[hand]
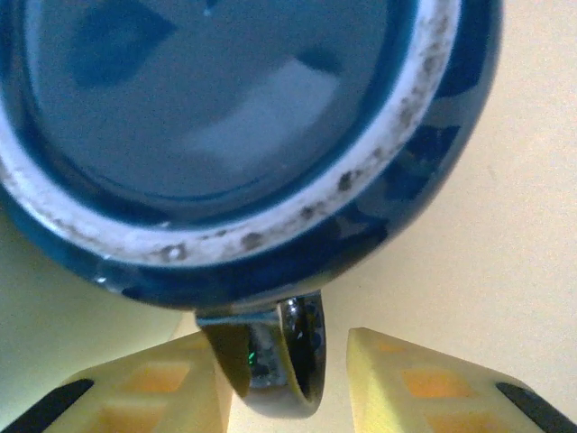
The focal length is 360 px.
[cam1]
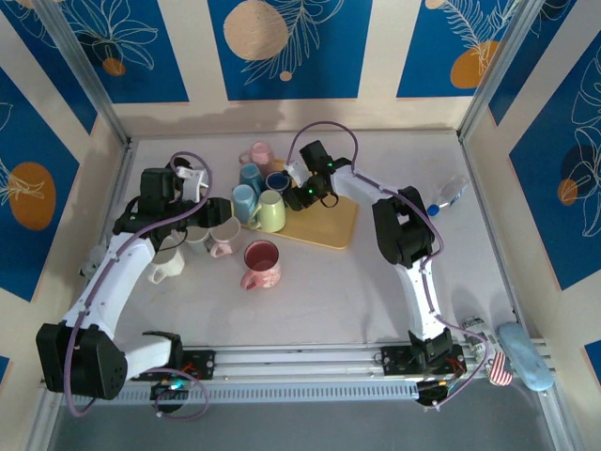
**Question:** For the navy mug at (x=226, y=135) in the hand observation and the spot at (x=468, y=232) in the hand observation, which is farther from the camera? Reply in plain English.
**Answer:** Of the pair the navy mug at (x=226, y=135) in the hand observation and the spot at (x=468, y=232) in the hand observation, the one farther out is the spot at (x=468, y=232) in the hand observation.

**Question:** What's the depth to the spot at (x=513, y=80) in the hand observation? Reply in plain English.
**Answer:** The depth of the spot at (x=513, y=80) in the hand observation is 11.6 centimetres.

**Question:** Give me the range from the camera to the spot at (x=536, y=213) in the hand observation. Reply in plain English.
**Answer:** The z-distance from the camera to the spot at (x=536, y=213) in the hand observation is 11.2 centimetres.

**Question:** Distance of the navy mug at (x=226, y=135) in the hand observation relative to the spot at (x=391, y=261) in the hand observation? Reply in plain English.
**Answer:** The distance separating the spot at (x=391, y=261) in the hand observation and the navy mug at (x=226, y=135) in the hand observation is roughly 8.9 centimetres.

